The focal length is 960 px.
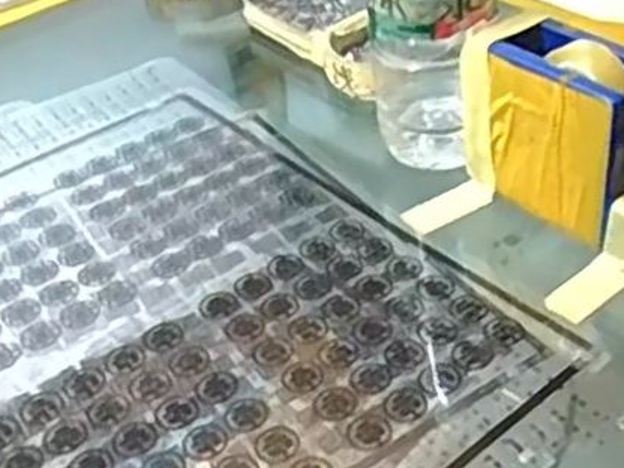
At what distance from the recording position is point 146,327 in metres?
0.435

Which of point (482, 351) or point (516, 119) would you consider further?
point (516, 119)

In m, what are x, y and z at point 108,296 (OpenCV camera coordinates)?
(-0.094, 0.029, 0.455)

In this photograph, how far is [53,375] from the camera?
16.45 inches

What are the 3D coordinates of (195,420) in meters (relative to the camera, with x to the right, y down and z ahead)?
(-0.045, 0.073, 0.388)

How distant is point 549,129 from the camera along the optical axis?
0.432 m

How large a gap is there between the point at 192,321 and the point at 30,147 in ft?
0.655

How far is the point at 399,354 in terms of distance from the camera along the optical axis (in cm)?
40.3

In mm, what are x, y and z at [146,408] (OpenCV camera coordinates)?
(-66, 70, 396)

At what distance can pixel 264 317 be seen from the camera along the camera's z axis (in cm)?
43.1

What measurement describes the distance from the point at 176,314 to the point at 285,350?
58mm

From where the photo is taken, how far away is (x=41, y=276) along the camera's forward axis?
18.59 inches

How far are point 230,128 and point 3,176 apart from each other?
0.128 meters

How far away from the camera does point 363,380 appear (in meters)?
0.394

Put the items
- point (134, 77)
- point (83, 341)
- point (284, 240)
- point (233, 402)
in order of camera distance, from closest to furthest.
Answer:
point (233, 402) → point (83, 341) → point (284, 240) → point (134, 77)

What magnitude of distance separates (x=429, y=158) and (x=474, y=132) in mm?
54

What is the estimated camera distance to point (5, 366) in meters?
0.424

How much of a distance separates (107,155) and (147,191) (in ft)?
0.164

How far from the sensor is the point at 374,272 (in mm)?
449

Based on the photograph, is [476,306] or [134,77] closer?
[476,306]

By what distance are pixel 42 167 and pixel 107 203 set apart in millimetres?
63

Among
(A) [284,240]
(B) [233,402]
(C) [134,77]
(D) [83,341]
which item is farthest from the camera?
(C) [134,77]
